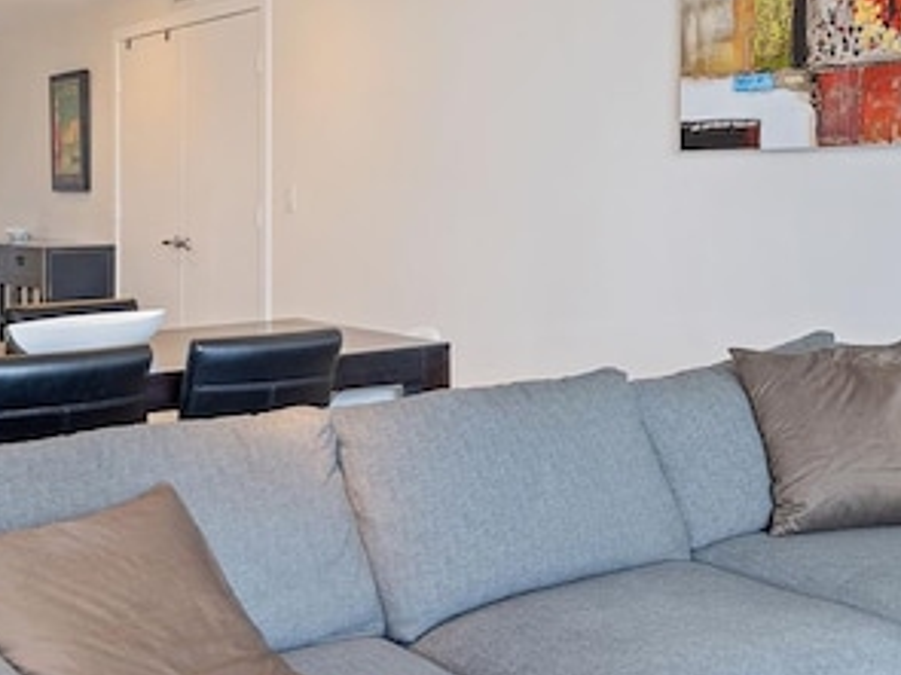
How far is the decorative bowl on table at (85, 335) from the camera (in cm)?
316.2
